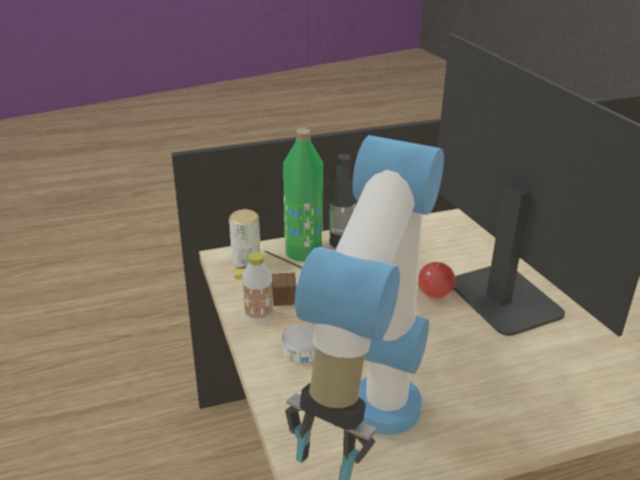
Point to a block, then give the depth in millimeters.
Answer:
(283, 289), 1544 millimeters

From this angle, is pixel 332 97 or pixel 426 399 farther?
pixel 332 97

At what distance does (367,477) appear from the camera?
3.891 ft

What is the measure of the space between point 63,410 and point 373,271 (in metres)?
1.850

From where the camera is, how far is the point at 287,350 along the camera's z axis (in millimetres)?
1410

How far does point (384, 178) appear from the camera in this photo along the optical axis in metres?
0.975

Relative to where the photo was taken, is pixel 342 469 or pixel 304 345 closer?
pixel 342 469

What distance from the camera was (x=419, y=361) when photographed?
1.223m

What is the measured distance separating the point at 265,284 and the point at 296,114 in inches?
124.15

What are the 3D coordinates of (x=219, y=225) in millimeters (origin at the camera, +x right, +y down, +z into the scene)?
(-283, -41, 2063)

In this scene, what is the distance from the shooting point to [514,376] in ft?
4.560

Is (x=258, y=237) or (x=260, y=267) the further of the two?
(x=258, y=237)

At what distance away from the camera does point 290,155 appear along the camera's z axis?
5.248 feet

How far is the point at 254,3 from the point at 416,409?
4044mm

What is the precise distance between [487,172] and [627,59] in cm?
289.9

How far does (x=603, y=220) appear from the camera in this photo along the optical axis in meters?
1.267

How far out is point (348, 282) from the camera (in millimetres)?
857

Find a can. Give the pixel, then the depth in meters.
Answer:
(244, 236), 1.636 meters

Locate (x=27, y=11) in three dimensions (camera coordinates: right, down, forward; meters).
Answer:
(-1.669, -1.304, 4.174)
